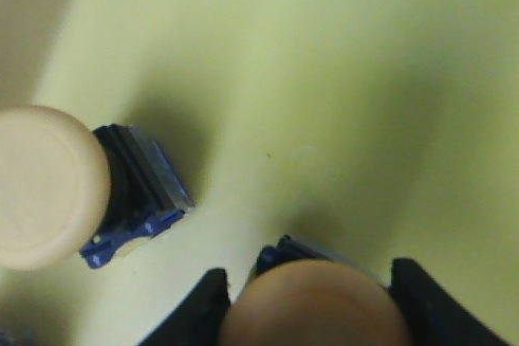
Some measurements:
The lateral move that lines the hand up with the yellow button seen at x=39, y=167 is 6.7 centimeters left.
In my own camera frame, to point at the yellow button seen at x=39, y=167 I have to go up.
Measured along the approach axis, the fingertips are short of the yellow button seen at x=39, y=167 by 1.9 centimeters.
